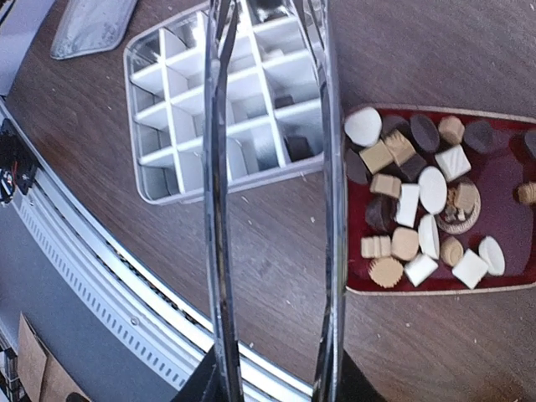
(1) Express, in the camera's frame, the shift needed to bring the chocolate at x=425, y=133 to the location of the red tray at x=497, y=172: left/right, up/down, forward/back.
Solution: 9.0 centimetres to the right / 3.1 centimetres down / 0.2 centimetres back
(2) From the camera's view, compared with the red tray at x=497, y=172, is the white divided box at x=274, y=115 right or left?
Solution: Left
